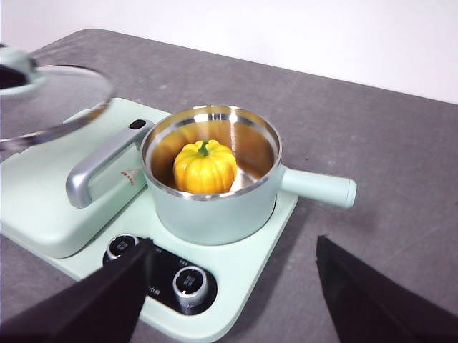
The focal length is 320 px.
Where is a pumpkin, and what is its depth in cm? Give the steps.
Pixel: (204, 167)
Opposite edges: (173, 169), (237, 165)
Size in pixels = sqrt((237 - 173)^2 + (169 - 165)^2) = 64 px
Physical size ≈ 7.9 cm
Distance = focal length * physical size / size in pixels = 320 * 7.9 / 64 = 39.5 cm
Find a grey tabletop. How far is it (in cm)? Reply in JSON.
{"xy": [401, 143], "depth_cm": 56.9}
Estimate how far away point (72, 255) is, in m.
0.353
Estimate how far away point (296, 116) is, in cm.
63.5
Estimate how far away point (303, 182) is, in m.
0.346
